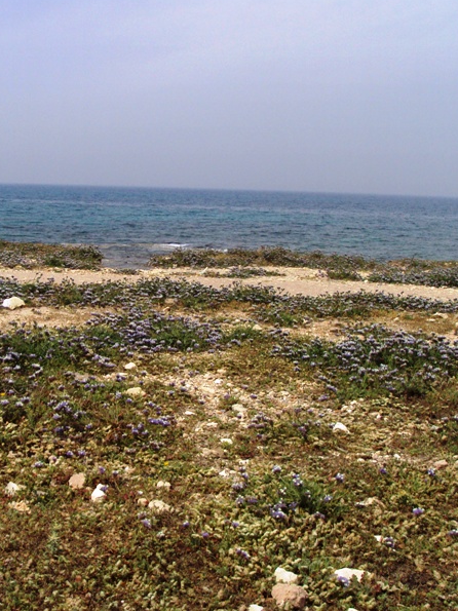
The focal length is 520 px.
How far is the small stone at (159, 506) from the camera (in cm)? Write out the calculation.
Opposite edges: (147, 506), (171, 506)
True span ~ 23.9 cm
Span in pixels = 171 - 147 = 24 px
Distance from the camera = focal length * true span / span in pixels = 520 * 23.9 / 24 = 517.8 cm
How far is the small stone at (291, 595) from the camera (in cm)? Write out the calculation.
Opposite edges: (271, 595), (307, 595)
True span ~ 29.0 cm
Span in pixels = 307 - 271 = 36 px
Distance from the camera = focal length * true span / span in pixels = 520 * 29.0 / 36 = 418.9 cm
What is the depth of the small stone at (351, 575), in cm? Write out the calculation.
Opposite edges: (334, 573), (363, 576)
True span ~ 25.0 cm
Span in pixels = sqrt((363 - 334)**2 + (576 - 573)**2) = 29 px
Distance from the camera = focal length * true span / span in pixels = 520 * 25.0 / 29 = 448.3 cm
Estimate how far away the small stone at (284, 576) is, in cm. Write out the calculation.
Opposite edges: (273, 575), (298, 576)
True span ~ 20.8 cm
Span in pixels = sqrt((298 - 273)**2 + (576 - 575)**2) = 25 px
Distance from the camera = focal length * true span / span in pixels = 520 * 20.8 / 25 = 432.6 cm
